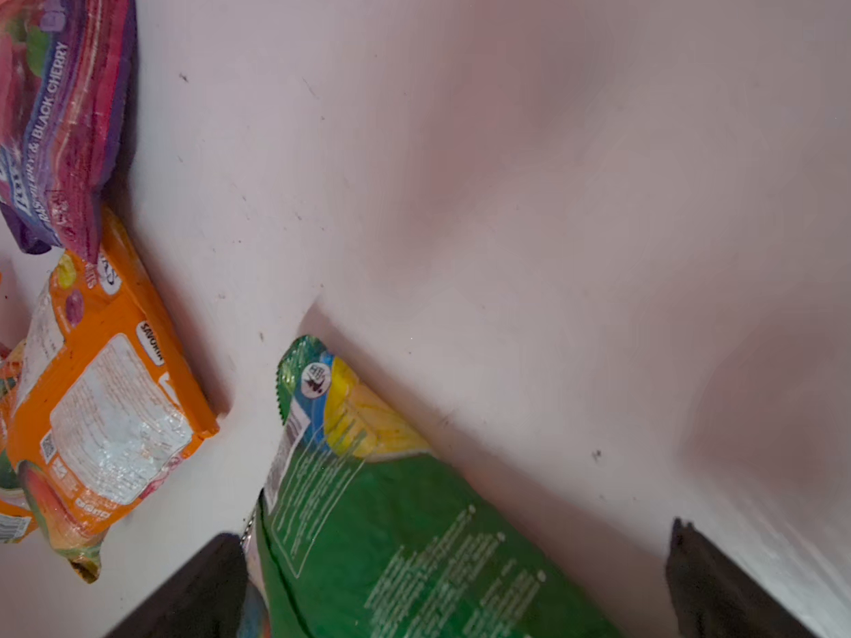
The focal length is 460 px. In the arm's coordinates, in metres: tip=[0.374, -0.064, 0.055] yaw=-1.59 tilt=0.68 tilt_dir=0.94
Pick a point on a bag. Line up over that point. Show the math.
Bag: pixel (45, 68)
Where the gripper would land: (529, 468)
Gap right in the picture ≈ -0.208 m
Gap up in the picture ≈ 0.131 m
Picture right, in the arm's axes = (cos(yaw), sin(yaw)) = (cos(-1.59), sin(-1.59)) = (-0.019, -1.000)
Picture up, in the arm's axes = (-sin(yaw), cos(yaw)) = (1.000, -0.019)
Move = gap right * picture right + gap up * picture up = -0.208 * (-0.019, -1.000) + 0.131 * (1.000, -0.019) = (0.135, 0.206) m
Goal = tip + move = (0.374, -0.064) + (0.135, 0.206) = (0.509, 0.142) m
Distance to move = sqrt(0.135^2 + 0.206^2) = 0.246 m
Lined up before the move (within 0.02 m)? 0.246 >= 0.02, so no
